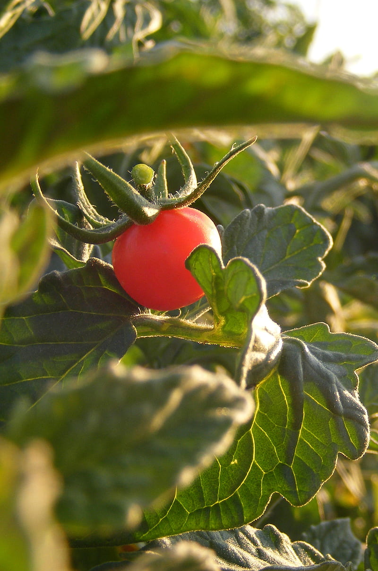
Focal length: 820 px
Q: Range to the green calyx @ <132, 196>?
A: Maybe 18.1 cm.
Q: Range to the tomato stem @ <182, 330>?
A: Maybe 19.3 cm.
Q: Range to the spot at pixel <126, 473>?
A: Maybe 12.3 cm.
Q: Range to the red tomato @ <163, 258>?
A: Maybe 19.1 cm.
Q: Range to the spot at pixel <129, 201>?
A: Maybe 18.2 cm.
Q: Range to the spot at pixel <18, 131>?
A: Maybe 12.3 cm.
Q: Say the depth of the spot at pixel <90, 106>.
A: 12.4 cm or so.
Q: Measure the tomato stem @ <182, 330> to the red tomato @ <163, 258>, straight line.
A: My estimate is 1.8 cm.
